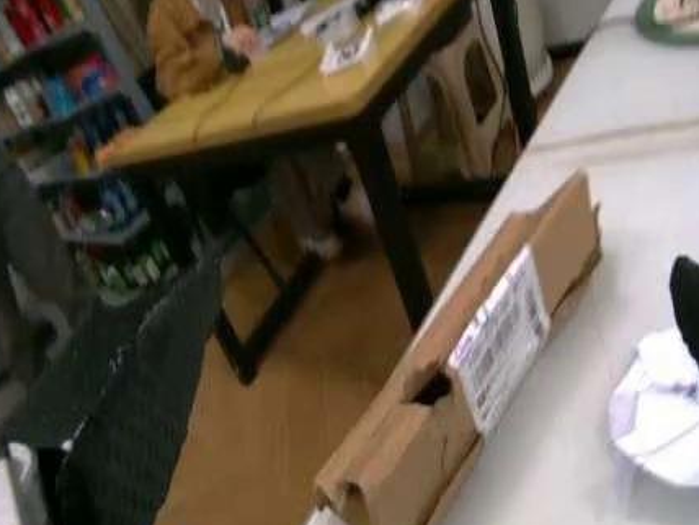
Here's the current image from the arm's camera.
Q: From the camera, how far is the paper @ (668, 416)?
A: 0.239 meters
Q: In terms of depth, which comes first from the camera: the surface at (461, 166) or the surface at (102, 216)?
A: the surface at (461, 166)
Q: I'd like the distance from the camera to the surface at (423, 388).
A: 0.286 meters
Q: the depth at the surface at (637, 383)?
A: 0.265 meters
Q: How distant is the paper @ (668, 416) from the surface at (461, 166)?
A: 1.879 meters
Q: What's the camera-distance offset of the surface at (242, 301) beyond the surface at (5, 213)?
A: 0.342 meters
Q: Taking 0.59 meters as the threshold, is the surface at (531, 450) beyond it from the camera? True or false?
A: false
